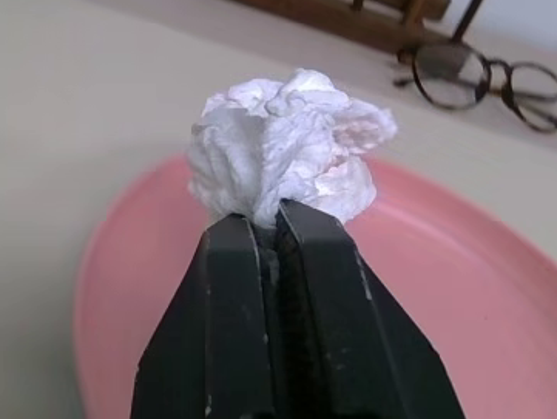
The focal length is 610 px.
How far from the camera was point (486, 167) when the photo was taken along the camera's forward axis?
36.3cm

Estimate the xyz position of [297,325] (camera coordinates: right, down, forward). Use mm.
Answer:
(2, 13, 72)

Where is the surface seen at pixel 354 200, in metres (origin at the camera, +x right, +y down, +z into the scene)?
(0.014, -0.002, 0.121)

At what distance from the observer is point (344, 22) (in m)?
0.440

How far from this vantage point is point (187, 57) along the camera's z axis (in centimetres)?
34.7

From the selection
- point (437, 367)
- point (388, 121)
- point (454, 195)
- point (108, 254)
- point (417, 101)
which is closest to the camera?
point (437, 367)

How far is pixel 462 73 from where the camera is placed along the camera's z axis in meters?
0.461

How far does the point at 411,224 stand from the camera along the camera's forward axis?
0.860 ft

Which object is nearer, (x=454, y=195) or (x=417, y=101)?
(x=454, y=195)

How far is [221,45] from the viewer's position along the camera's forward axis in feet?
1.232

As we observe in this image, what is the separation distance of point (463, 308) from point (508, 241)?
0.037 metres

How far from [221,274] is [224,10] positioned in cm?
37.7

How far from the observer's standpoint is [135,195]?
0.643 feet

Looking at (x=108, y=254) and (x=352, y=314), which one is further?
(x=108, y=254)

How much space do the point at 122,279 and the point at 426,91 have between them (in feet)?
0.977

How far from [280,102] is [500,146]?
1.021 feet

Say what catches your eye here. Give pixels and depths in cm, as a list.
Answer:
- crumpled paper wad [290,149]: 10.5 cm

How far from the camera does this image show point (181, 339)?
0.067 m
